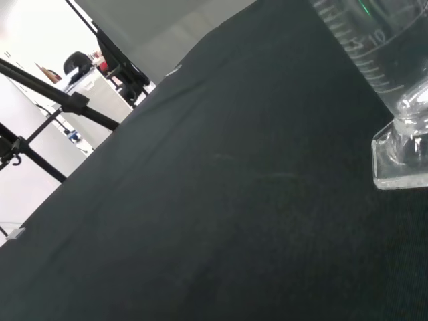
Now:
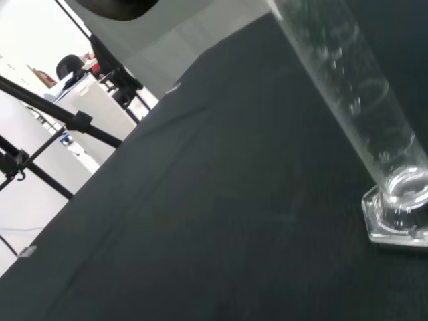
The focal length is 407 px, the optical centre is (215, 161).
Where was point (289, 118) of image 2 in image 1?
[290, 78]
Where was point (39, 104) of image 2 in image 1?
[33, 84]
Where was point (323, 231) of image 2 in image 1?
[325, 183]
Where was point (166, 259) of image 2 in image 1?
[152, 227]
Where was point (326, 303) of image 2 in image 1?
[327, 258]
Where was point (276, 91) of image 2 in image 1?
[278, 56]
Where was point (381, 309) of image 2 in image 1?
[394, 260]
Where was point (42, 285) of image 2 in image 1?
[26, 264]
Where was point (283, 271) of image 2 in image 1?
[277, 229]
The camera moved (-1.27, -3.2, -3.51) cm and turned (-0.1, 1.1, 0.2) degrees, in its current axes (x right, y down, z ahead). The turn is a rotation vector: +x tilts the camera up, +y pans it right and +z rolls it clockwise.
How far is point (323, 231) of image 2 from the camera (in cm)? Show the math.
Match in image 1: (325, 183)
Lens distortion: small
With the camera's turn undone = (325, 183) rotated by (0.1, -1.1, -0.2) degrees = (317, 182)
Parallax in y = 182 - 231 = -49 px
Pixels from centre = 182 - 161 = 21 px
Depth = (focal length * move down - pixels from centre * move ahead) / parallax = (407 * (-3.2) - 21 * (-3.51)) / (-49) = (-1302.4 - (-73.71)) / (-49) = -1228.69 / (-49) = 25.1 cm
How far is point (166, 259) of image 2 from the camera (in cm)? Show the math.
Match in image 1: (152, 227)
Lens distortion: small
With the camera's turn undone = (152, 227) rotated by (0.1, -1.1, -0.2) degrees = (144, 227)
Parallax in y = 227 - 259 = -32 px
Pixels from centre = 227 - 161 = 66 px
Depth = (focal length * move down - pixels from centre * move ahead) / parallax = (407 * (-3.2) - 66 * (-3.51)) / (-32) = (-1302.4 - (-231.66)) / (-32) = -1070.74 / (-32) = 33.5 cm
